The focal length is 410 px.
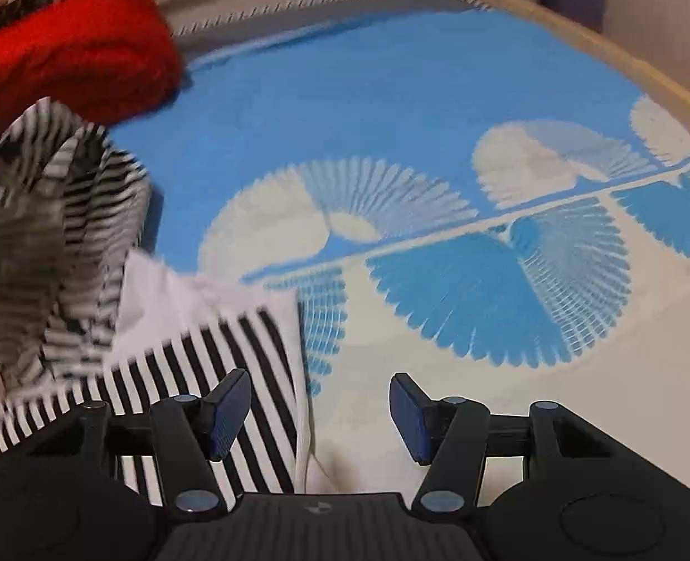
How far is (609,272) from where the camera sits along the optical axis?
0.340 m

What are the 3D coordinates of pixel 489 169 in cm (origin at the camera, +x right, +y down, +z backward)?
(16.7, -12.7, -44.6)

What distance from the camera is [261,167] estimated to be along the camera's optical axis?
483mm

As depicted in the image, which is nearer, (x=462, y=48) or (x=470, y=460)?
(x=470, y=460)

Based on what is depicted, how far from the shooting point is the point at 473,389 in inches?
11.33

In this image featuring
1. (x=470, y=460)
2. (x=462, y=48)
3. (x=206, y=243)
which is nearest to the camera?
(x=470, y=460)

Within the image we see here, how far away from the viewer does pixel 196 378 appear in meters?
0.287

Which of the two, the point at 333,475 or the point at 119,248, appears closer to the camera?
the point at 333,475

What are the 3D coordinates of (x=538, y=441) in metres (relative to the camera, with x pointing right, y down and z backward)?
(0.039, 0.032, -0.073)

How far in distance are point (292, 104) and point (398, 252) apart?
33.8cm

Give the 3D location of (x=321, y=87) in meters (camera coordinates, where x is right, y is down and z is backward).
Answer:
(-0.035, -0.307, -0.612)

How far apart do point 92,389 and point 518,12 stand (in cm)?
113.1

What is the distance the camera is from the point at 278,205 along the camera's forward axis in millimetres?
434

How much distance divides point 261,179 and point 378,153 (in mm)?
143

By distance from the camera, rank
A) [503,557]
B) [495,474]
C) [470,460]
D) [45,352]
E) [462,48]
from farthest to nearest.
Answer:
[462,48] > [45,352] > [495,474] > [470,460] > [503,557]

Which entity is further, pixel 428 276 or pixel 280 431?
pixel 428 276

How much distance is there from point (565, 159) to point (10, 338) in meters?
0.659

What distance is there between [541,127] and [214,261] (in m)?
0.455

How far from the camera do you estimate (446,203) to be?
1.360 feet

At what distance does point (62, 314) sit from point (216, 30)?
923 millimetres

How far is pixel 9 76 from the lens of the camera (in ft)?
1.443

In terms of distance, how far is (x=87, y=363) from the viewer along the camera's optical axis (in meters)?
0.315

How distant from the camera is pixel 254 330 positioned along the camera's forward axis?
31.0cm
